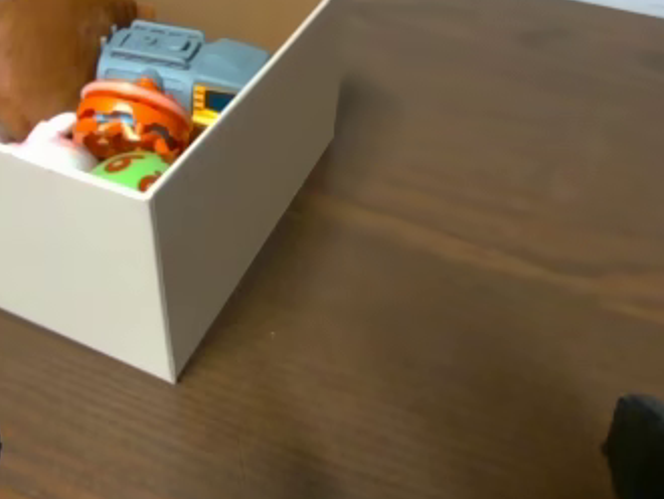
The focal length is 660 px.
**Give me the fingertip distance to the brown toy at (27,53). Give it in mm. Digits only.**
262

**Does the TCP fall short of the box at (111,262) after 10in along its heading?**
Nope

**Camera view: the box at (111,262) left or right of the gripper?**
left

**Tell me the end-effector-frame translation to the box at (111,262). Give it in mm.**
left 64 / down 41 / forward 122

